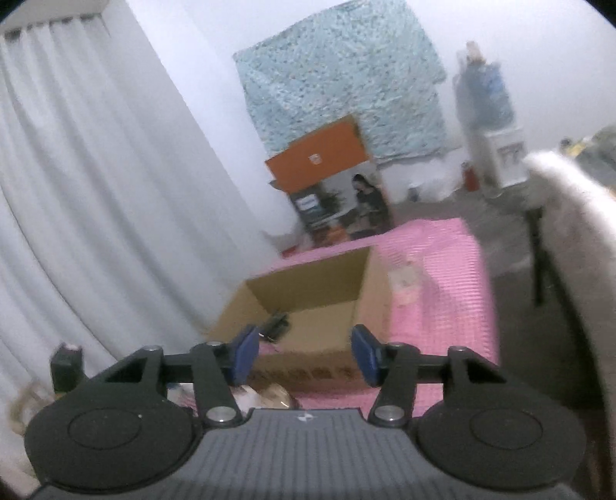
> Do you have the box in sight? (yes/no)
Yes
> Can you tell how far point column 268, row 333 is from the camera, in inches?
22.9
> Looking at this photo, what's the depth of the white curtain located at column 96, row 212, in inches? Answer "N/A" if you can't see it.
44.8
